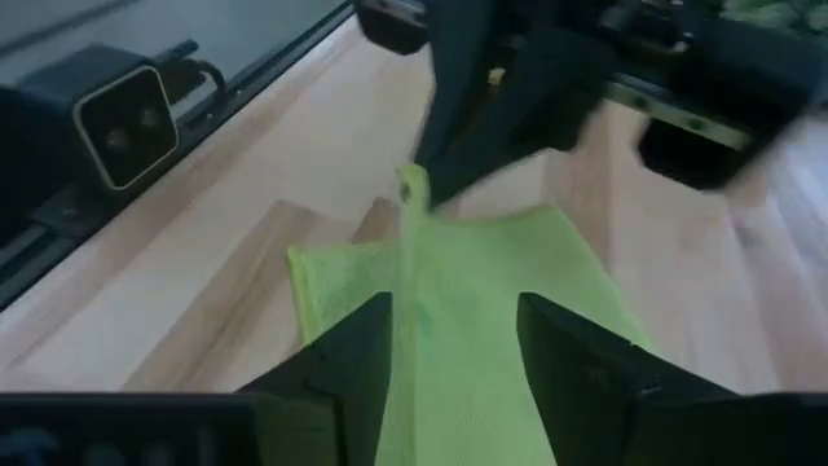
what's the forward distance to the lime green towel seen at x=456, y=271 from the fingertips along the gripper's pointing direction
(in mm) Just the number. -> 88
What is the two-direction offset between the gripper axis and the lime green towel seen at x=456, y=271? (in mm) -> 9 to the right; 32 down
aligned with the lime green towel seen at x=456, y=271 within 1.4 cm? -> No
